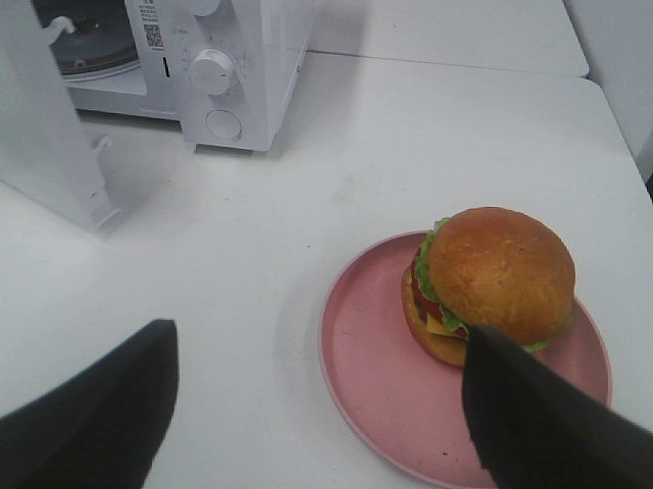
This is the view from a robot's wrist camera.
Is the burger at (x=490, y=285) left or right of the gripper, and by how much? (in inches) Answer: right: 4 inches
Q: in the end effector's frame, how should the end effector translate to align with the pink plate at (x=378, y=386)? (in inches) Answer: right: 2 inches; down: 6 inches
what's the forward distance to the burger at (x=490, y=285) from the fingertips along the gripper's pointing direction
(in inches) Answer: about 7 inches
would 20 inches of forward travel leave the gripper short of the pink plate at (x=378, y=386)
Answer yes or no. Answer: no
